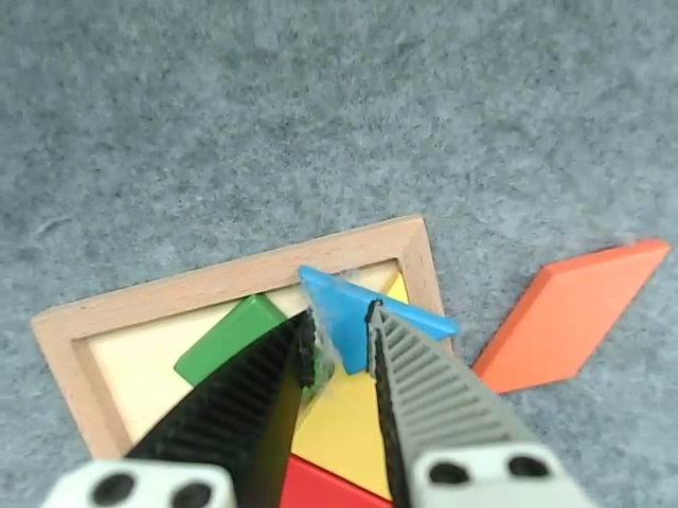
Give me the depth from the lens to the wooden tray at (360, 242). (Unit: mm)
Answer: 138
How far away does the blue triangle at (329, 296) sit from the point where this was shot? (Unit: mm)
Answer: 133
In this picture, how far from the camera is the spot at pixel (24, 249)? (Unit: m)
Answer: 0.147
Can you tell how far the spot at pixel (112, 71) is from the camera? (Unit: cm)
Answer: 13.5
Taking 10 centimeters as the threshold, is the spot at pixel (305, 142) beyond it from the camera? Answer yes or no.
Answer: Yes.
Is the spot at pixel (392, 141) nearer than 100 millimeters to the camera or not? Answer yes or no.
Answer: No.
